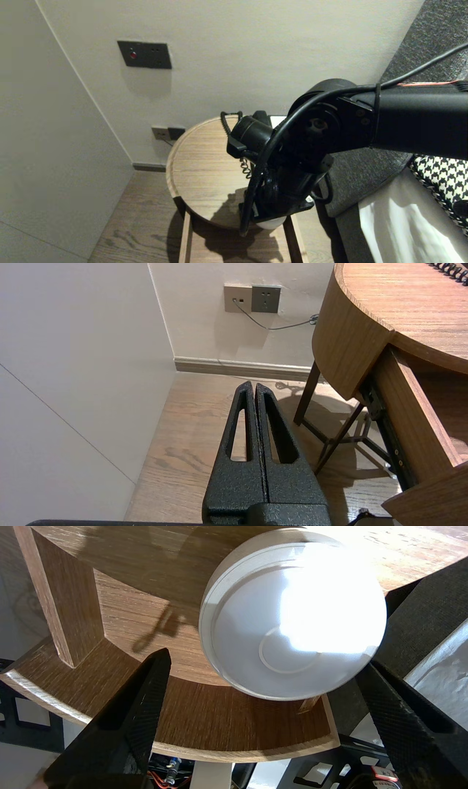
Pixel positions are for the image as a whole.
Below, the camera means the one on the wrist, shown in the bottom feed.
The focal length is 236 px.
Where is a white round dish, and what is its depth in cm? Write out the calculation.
Location: (292, 616)
Opposite edges: (199, 614), (386, 614)
Apparent size = 386 - 199 = 187 px
Real size ≈ 7.4 cm
Distance = focal length * real size / apparent size = 236 * 7.4 / 187 = 9.3 cm
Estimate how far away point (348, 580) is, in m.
0.08
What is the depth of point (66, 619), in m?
0.23
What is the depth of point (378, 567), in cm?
12.8
